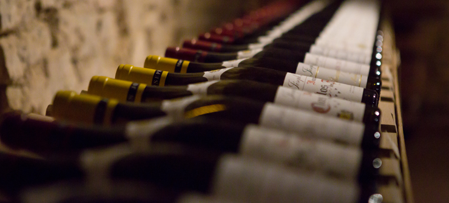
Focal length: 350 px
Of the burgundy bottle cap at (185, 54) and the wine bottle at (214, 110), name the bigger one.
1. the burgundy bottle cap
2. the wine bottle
2
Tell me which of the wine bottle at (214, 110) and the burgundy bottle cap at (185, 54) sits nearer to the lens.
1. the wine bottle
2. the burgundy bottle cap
1
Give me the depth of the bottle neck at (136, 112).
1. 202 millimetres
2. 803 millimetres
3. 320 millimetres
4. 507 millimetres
3
